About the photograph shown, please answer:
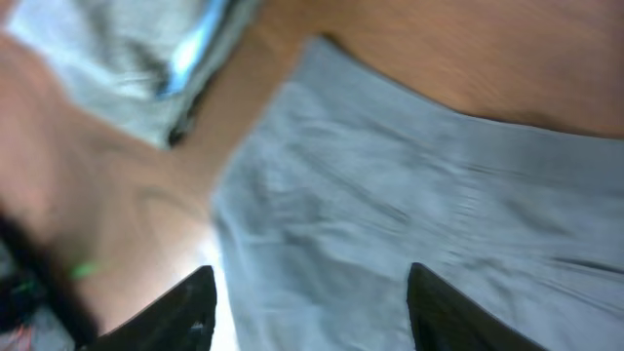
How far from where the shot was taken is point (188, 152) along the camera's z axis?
0.354 metres

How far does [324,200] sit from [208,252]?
141 millimetres

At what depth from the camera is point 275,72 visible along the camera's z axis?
1.083 ft

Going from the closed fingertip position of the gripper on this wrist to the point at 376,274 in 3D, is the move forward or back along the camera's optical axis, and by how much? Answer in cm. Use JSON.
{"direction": "forward", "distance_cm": 19.8}

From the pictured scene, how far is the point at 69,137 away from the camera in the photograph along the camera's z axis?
0.404 metres

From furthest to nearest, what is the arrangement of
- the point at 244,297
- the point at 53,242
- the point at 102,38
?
the point at 53,242 → the point at 102,38 → the point at 244,297

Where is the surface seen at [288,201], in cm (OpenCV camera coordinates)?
(-2.1, 2.8, 32.0)

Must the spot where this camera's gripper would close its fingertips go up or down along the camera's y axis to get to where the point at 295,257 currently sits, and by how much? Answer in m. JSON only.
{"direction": "down", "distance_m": 0.049}

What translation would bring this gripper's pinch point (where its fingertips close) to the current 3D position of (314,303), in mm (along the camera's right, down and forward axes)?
(6, 92, 213)

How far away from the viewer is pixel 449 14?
0.941ft

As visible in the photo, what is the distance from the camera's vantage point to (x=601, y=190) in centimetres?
24.9

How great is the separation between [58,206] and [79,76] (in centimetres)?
17.5

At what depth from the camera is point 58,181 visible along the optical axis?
0.406 metres

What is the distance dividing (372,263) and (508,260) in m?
0.113

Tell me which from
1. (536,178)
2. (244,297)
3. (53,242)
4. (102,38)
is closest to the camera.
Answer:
(536,178)

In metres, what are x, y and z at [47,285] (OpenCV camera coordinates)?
(-0.330, 0.140, 0.395)

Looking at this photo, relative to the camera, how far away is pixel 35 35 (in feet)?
1.202

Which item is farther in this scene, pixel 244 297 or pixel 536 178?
pixel 244 297

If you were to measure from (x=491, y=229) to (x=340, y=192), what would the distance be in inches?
5.29

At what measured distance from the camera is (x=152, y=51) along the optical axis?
0.344 meters

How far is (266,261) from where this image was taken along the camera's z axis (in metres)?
0.323

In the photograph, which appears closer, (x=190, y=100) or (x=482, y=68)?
(x=482, y=68)

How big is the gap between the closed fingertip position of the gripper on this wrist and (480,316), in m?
0.047

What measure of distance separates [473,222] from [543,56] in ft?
0.502

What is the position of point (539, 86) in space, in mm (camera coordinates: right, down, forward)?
(195, -74, 265)

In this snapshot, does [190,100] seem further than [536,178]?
Yes

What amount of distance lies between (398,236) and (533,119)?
0.151 metres
